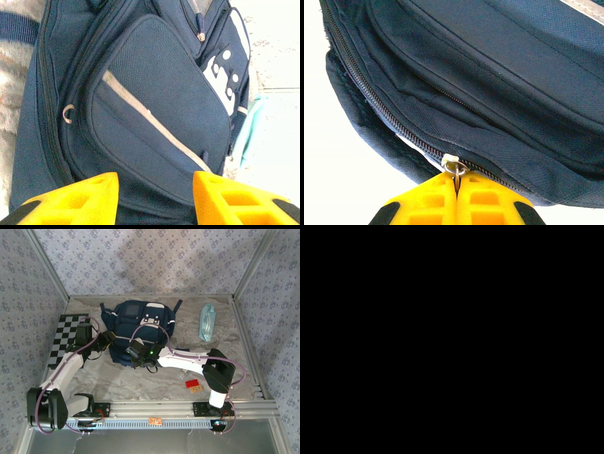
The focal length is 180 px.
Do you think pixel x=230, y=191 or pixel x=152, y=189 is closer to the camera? Pixel x=230, y=191.
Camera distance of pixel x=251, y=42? 616 millimetres.
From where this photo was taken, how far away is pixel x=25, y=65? 160 millimetres.
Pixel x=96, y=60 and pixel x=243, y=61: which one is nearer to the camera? Pixel x=96, y=60.
